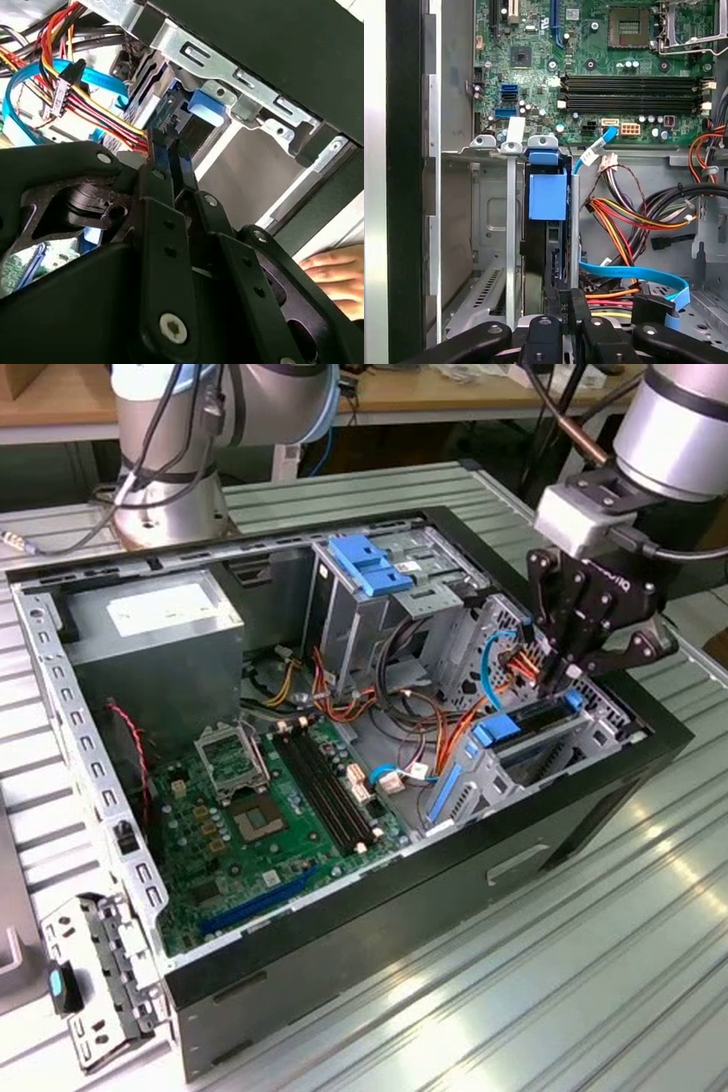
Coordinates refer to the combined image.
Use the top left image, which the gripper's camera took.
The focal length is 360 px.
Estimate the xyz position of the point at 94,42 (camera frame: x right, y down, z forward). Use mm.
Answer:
(-56, -90, 222)

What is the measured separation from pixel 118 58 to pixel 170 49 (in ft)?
0.46

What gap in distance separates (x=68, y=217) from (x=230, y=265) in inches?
2.03

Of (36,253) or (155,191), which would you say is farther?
(36,253)

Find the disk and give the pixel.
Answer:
(175,148)

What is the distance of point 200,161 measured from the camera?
186 millimetres

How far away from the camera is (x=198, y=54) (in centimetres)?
14.3

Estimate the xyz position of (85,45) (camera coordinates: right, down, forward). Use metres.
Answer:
(-0.062, -0.088, 0.221)

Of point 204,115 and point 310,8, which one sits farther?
point 204,115

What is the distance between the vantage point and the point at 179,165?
5.61 inches

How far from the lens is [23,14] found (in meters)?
0.27

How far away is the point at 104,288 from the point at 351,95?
13.4 centimetres

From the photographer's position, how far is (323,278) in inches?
16.88

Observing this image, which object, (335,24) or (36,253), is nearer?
(335,24)

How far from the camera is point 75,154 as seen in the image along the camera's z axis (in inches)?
4.07

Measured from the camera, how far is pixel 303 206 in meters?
0.18

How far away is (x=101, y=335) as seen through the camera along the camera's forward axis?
0.07m

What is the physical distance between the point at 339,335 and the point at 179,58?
108 millimetres
